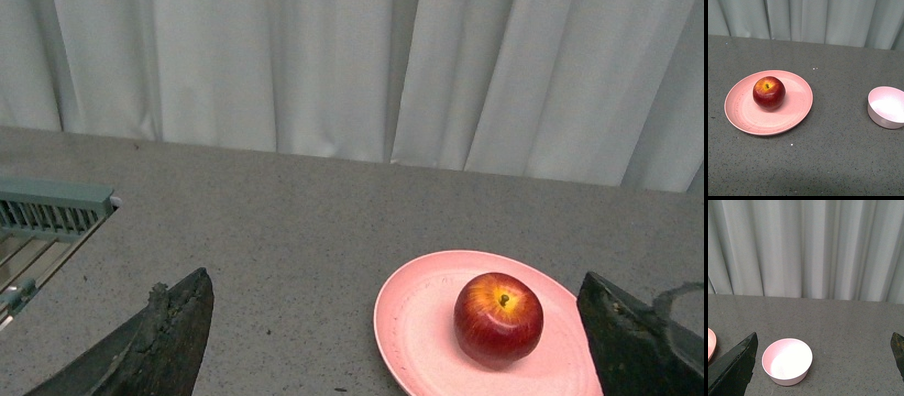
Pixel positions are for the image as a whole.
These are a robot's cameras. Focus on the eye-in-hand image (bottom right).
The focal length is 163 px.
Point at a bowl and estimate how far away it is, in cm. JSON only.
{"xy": [787, 361], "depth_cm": 44.1}
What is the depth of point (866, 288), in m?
0.744
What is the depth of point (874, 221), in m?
0.609
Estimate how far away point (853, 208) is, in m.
0.565
